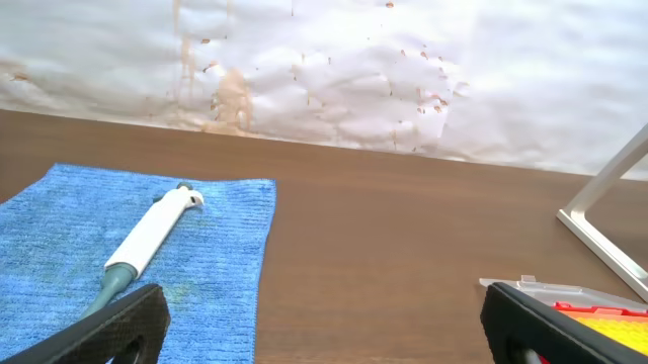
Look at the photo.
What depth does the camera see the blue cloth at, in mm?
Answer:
330 mm.
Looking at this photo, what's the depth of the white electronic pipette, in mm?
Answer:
287 mm.
